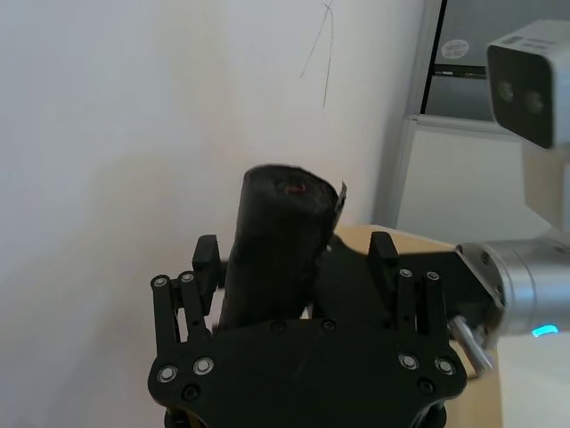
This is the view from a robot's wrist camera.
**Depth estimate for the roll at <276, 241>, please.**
13.1 centimetres

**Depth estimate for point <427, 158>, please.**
83.9 centimetres

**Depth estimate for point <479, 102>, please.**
110.3 centimetres

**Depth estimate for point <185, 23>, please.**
21.8 centimetres

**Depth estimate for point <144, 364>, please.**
24.3 centimetres

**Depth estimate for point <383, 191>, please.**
98.9 centimetres

